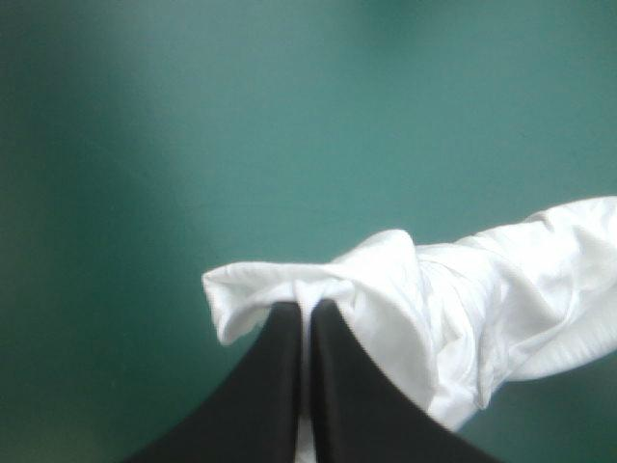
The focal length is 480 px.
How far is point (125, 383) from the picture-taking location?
0.373m

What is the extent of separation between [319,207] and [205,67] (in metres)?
0.188

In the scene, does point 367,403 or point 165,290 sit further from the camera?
point 165,290

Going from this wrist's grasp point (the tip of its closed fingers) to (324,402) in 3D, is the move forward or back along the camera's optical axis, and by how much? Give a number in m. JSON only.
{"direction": "back", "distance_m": 0.042}

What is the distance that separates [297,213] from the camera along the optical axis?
0.435 meters

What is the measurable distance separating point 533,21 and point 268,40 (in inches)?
11.77

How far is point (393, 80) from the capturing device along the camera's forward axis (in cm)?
49.7

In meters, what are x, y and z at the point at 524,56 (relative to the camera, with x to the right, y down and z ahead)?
(0.238, -0.164, 0.521)

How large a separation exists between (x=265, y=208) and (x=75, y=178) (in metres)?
0.171

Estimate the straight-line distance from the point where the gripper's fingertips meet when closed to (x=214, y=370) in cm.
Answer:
28.8

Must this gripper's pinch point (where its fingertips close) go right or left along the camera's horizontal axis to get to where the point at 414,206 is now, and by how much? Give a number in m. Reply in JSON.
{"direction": "right", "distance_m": 0.100}

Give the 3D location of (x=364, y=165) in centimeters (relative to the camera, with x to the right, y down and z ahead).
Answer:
(5.7, -4.1, 45.8)

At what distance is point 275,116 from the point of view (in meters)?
0.470

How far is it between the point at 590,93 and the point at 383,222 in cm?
27.7

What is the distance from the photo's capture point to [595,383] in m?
0.399

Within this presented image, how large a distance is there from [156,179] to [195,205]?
0.144ft

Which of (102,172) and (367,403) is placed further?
(102,172)

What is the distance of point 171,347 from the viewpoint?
1.262 feet

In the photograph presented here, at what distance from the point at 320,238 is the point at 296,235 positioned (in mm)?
22

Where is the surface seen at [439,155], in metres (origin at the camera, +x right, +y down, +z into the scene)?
(0.131, -0.051, 0.468)

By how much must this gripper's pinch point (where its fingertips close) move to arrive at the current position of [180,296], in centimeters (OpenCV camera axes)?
(-10.6, 4.3, 28.0)

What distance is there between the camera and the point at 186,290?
0.402 meters

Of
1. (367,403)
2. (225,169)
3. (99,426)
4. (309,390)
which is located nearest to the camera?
(367,403)

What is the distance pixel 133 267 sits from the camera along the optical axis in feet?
1.331

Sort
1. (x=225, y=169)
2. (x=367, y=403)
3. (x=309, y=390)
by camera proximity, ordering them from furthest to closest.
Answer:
1. (x=225, y=169)
2. (x=309, y=390)
3. (x=367, y=403)

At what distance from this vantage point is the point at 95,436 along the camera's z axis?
1.174 ft

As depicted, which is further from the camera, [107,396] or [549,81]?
[549,81]
